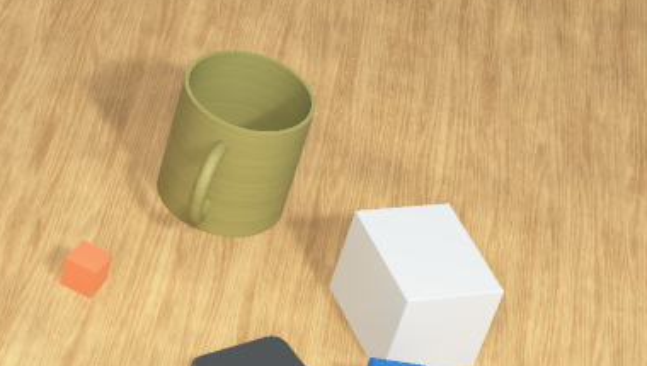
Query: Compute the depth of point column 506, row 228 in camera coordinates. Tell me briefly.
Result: Somewhere near 1.54 meters.
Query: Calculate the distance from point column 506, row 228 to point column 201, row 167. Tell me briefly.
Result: Roughly 0.27 meters.
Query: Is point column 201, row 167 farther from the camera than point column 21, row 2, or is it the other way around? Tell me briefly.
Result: point column 21, row 2
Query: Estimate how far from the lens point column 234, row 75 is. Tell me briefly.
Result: It's about 1.47 meters away.
